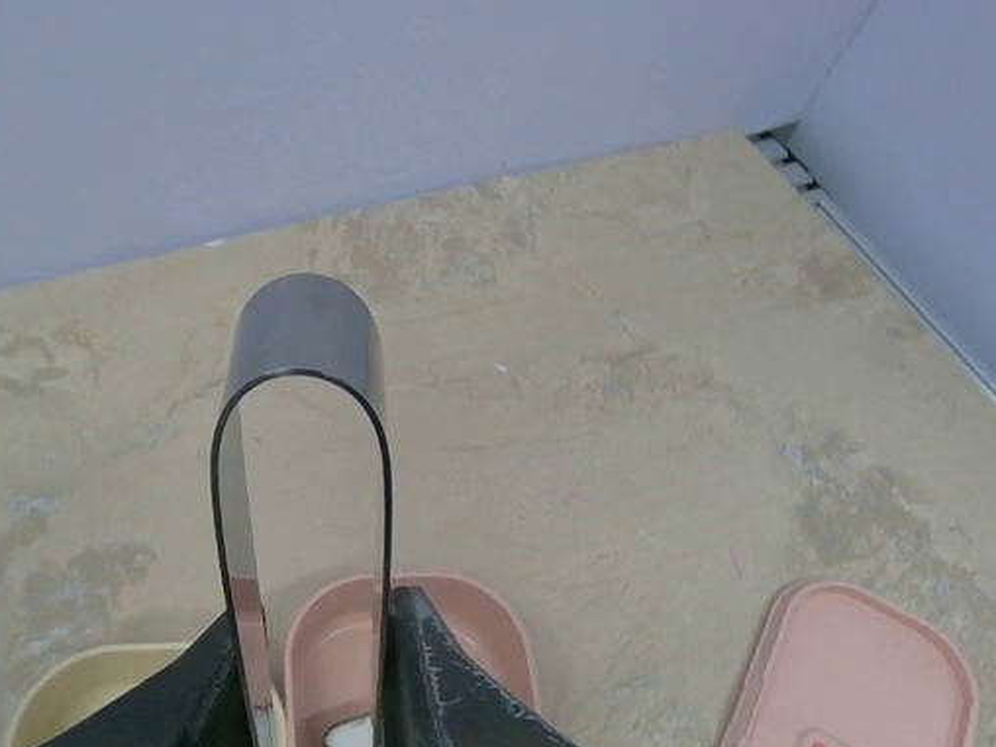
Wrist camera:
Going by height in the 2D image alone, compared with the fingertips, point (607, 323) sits higher.
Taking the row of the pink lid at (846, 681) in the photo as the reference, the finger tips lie above it.
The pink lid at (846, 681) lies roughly 0.35 m from the fingertips.
